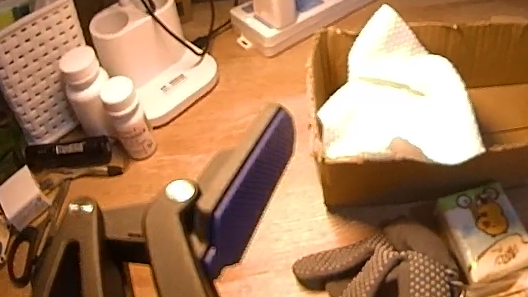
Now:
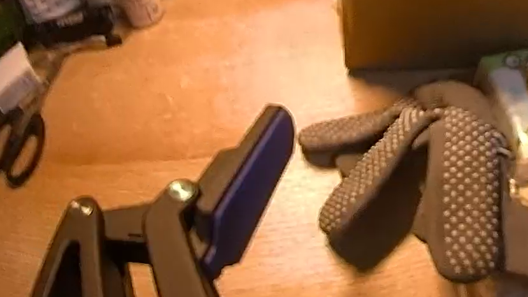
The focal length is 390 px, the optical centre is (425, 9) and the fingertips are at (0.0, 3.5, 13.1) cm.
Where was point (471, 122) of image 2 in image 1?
[429, 266]
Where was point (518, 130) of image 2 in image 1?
[469, 259]
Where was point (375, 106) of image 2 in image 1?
[352, 239]
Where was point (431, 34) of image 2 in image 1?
[395, 185]
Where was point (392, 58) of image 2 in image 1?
[363, 198]
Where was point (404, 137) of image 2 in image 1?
[378, 275]
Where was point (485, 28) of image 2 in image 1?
[440, 175]
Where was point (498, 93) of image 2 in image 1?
[452, 229]
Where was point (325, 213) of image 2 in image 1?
out of view
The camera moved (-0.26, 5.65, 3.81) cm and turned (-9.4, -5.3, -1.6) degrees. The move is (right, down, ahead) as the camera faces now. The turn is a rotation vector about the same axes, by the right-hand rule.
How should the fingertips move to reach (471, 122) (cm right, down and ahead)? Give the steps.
Match in image 1: (429, 266)
Lens distortion: too large to triangulate
Depth ≈ 14.5 cm
Right of the camera ≈ 1.8 cm
Down from the camera ≈ 4.4 cm
Offset = (right, down, depth) − fingertips = (1.8, 4.4, 14.5) − (0.0, 3.5, 13.1) = (1.8, 0.9, 1.4) cm
Between the fingers? maybe
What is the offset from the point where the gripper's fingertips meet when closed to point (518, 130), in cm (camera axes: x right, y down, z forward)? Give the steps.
Match in image 1: (469, 259)
Lens distortion: too large to triangulate
Depth ≈ 17.0 cm
Right of the camera ≈ 4.3 cm
Down from the camera ≈ 5.6 cm
Offset = (right, down, depth) − fingertips = (4.3, 5.6, 17.0) − (0.0, 3.5, 13.1) = (4.3, 2.1, 3.9) cm
Between the fingers? no
